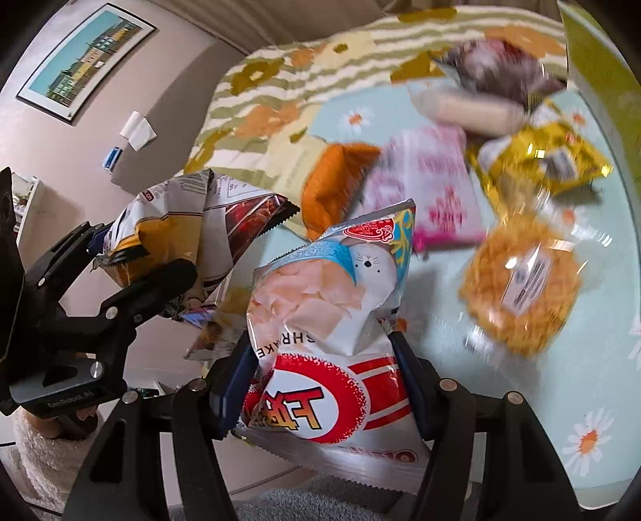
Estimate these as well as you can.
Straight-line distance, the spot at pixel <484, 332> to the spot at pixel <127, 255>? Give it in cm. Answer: 21.4 centimeters
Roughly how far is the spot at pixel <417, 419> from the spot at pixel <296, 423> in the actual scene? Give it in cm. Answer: 4.1 centimeters
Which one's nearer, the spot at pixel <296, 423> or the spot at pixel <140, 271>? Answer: the spot at pixel <296, 423>
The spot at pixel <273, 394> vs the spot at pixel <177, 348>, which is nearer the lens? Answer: the spot at pixel <273, 394>
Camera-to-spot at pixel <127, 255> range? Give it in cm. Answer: 8.6 centimeters
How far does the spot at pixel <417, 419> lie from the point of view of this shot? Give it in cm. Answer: 6.5 centimeters
